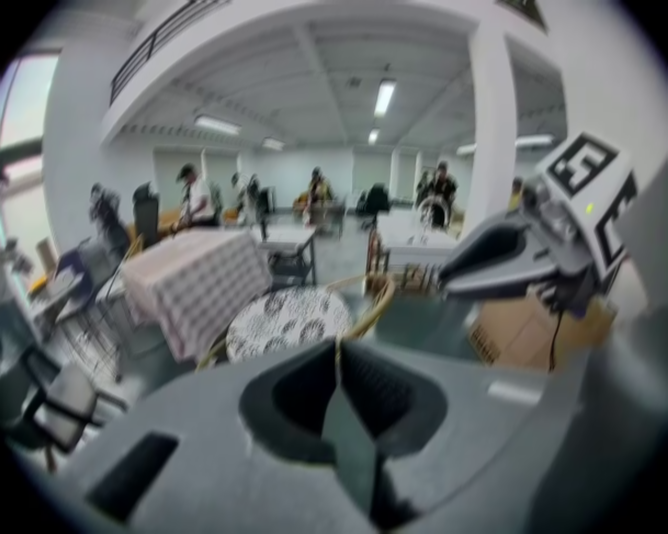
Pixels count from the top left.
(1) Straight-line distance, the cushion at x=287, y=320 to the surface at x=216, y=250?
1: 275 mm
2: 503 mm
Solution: 2
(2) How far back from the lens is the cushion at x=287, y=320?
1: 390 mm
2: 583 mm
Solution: 2
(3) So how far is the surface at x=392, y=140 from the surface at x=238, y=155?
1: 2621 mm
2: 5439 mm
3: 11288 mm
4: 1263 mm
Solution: 2
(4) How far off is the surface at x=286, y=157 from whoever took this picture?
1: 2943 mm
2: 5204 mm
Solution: 2
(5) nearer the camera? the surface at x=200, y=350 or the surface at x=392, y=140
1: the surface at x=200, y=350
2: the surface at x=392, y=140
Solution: 1
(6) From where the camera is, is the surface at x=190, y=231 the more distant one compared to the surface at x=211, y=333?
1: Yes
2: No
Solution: 1
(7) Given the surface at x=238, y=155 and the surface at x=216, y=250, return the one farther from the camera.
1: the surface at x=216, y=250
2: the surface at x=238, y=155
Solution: 2
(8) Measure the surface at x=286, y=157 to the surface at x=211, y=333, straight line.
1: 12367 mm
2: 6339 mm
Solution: 2
